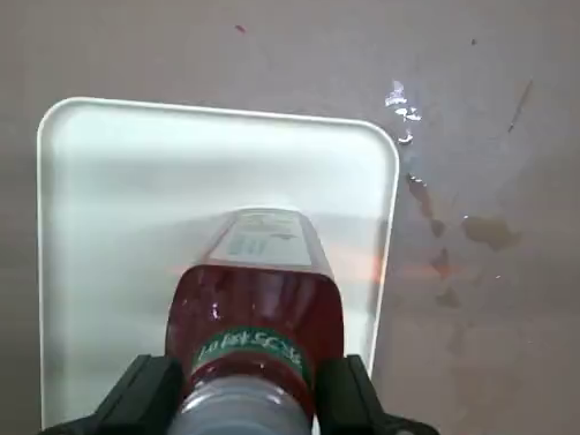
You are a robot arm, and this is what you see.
the spot at (421, 15) depth estimate (centimetres) = 32.5
range to the white tray located at (100, 216) (centimetres) = 34.0
the spot at (411, 179) range from camera (centimetres) = 34.2
